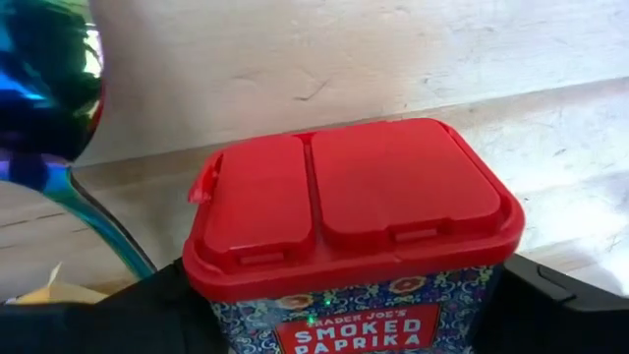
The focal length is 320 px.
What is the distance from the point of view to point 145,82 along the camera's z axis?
0.074 meters

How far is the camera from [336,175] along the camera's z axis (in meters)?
0.070

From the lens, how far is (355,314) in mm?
67

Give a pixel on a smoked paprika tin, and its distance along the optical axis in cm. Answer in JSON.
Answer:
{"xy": [355, 245], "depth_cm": 5.9}

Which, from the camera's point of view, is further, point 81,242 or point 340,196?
point 81,242

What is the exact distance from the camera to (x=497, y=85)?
0.315 feet

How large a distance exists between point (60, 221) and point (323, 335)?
0.266 ft

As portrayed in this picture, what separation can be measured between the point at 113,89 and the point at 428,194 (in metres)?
0.074

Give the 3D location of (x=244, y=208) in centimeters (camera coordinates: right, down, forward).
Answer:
(-1.5, 0.6, 6.5)

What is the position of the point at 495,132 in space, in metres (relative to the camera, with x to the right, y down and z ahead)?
(0.060, -0.016, 0.107)

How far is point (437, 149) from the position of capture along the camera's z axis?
2.91 inches

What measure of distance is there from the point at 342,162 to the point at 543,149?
0.293ft

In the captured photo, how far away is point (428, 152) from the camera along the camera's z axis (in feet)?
0.241

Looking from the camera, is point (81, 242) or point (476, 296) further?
point (81, 242)

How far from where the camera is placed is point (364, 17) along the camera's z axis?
0.250ft

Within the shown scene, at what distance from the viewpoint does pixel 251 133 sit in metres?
0.088

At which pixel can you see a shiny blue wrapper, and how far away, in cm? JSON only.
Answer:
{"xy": [44, 88], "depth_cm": 5.5}
